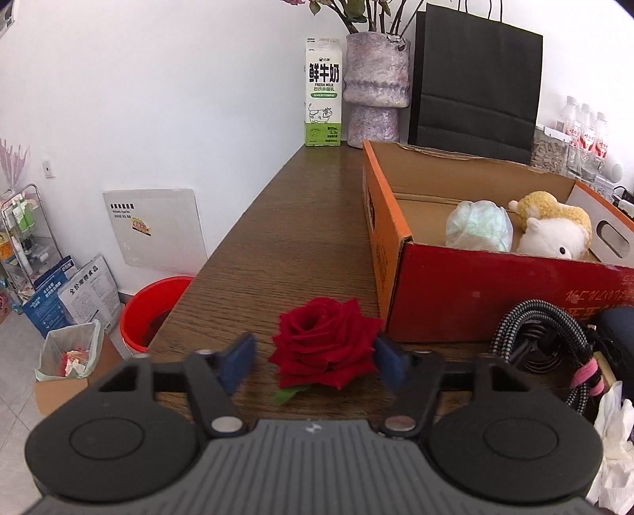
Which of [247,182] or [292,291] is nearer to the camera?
[292,291]

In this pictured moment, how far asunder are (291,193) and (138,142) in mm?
686

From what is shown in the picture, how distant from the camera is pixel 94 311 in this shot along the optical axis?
990 millimetres

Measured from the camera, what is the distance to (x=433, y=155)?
0.309 metres

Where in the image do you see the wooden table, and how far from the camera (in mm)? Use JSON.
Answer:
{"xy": [301, 222], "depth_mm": 300}

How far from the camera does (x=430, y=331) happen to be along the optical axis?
0.529ft

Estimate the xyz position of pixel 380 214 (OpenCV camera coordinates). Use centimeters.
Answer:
(4.3, -3.3, 18.9)

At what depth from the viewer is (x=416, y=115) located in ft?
1.615

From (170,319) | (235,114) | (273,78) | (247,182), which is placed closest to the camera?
(170,319)

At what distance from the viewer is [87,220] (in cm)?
95.2

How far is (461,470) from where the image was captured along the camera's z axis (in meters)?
0.041

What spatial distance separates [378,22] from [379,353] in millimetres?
558

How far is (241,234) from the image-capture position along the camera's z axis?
0.916 ft

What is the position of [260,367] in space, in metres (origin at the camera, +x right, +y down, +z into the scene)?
(-0.031, 0.058, 0.160)

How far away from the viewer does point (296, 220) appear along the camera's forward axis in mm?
303

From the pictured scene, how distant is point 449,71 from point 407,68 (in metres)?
0.082

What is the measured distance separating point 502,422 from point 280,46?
729 millimetres

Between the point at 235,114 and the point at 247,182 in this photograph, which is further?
the point at 247,182
